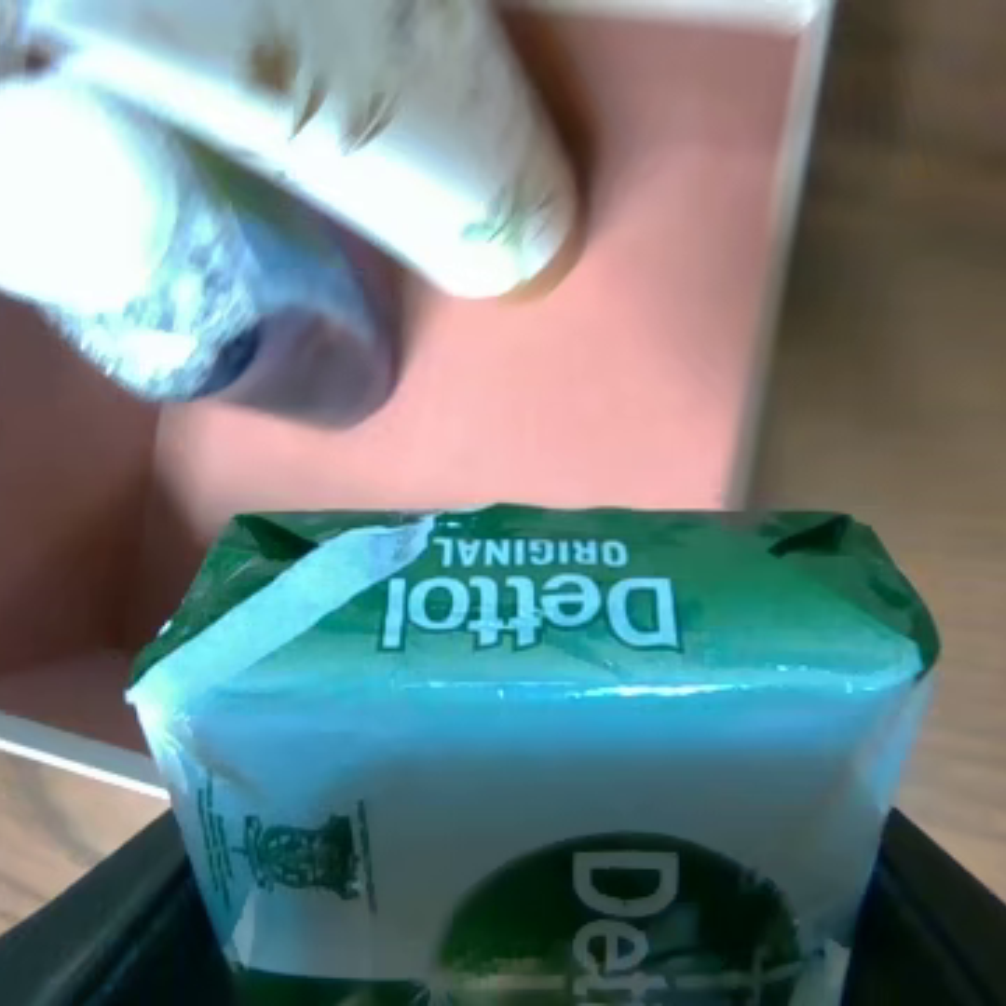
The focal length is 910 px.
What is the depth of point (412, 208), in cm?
18.9
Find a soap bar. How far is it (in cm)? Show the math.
Position in the image: (532, 725)
Endpoints: (155, 755), (904, 755)
Size in the image = 904 − 155 = 749 px
True size ≈ 5.0 cm
Distance = focal length × true size ÷ size in the image = 910 × 5.0 ÷ 749 = 6.1 cm
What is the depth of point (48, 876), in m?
0.31
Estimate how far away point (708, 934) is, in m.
0.07
